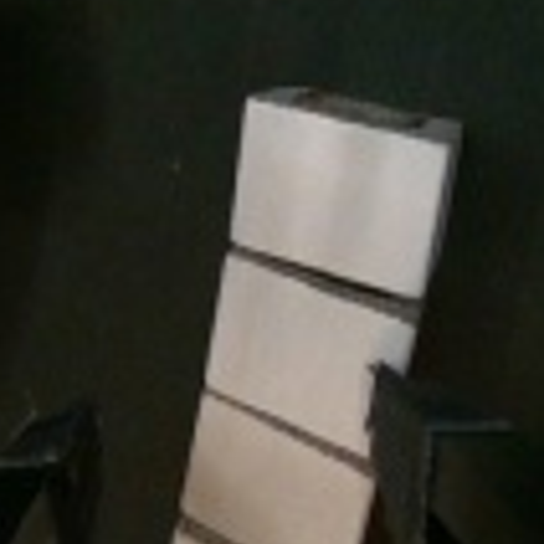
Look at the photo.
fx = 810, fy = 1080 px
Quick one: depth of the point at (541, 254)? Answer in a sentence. The camera sees the point at (541, 254) at a depth of 0.172 meters.
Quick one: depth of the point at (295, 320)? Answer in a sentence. The camera sees the point at (295, 320) at a depth of 0.152 meters.
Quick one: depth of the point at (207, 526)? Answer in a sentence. The camera sees the point at (207, 526) at a depth of 0.163 meters.
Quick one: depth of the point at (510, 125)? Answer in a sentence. The camera sees the point at (510, 125) at a depth of 0.171 meters.
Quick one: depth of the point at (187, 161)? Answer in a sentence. The camera sees the point at (187, 161) at a depth of 0.192 meters.
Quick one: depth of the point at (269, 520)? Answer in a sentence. The camera sees the point at (269, 520) at a depth of 0.159 meters.
